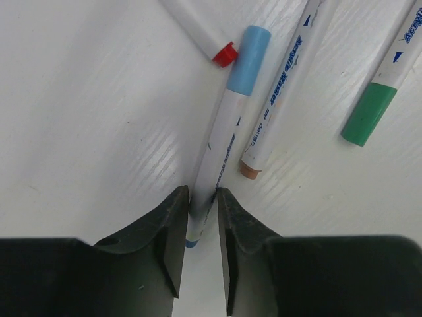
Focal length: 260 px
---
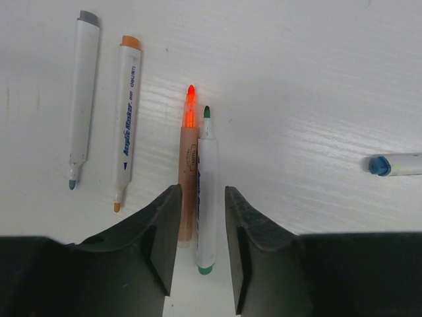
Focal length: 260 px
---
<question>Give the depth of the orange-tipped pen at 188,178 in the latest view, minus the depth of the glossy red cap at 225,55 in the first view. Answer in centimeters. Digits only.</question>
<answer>4.7</answer>
